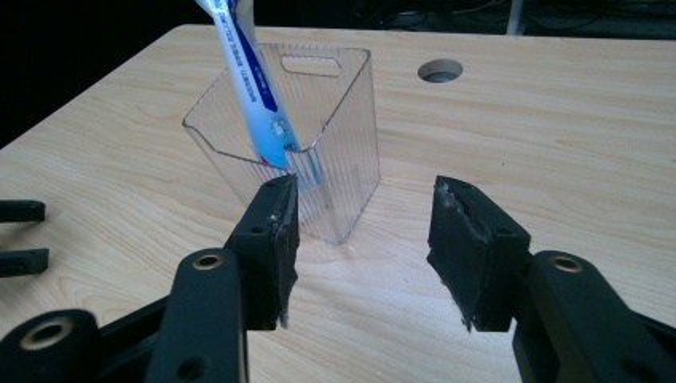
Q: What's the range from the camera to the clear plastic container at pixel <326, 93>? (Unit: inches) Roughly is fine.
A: 11 inches
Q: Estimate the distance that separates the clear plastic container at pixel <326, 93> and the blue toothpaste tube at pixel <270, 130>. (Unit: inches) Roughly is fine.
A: 2 inches
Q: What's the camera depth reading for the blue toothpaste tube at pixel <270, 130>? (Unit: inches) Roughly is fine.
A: 10 inches
